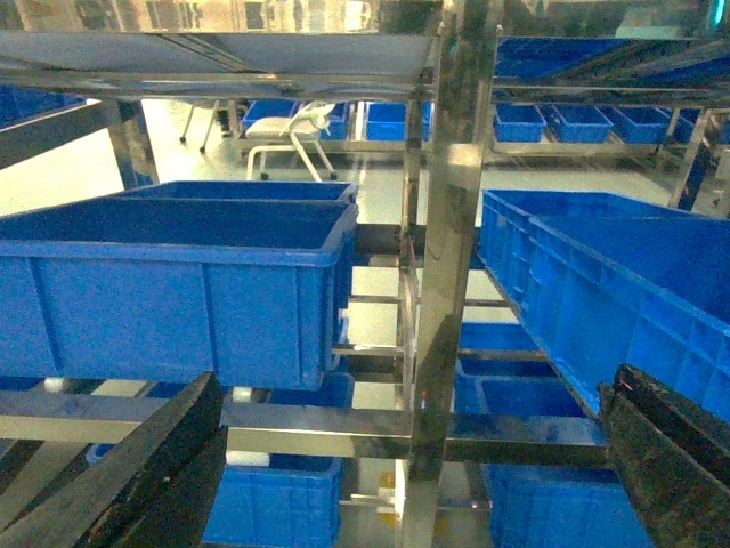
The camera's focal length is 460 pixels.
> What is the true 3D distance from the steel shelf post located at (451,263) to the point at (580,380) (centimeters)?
27.9 centimeters
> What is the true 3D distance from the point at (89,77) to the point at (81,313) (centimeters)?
32.3 centimeters
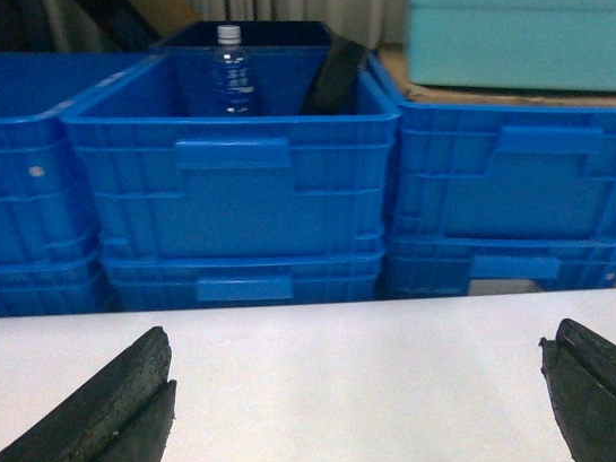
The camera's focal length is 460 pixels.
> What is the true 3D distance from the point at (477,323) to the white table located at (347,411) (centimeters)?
18.2 centimeters
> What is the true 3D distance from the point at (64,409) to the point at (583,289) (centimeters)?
62.7 centimeters
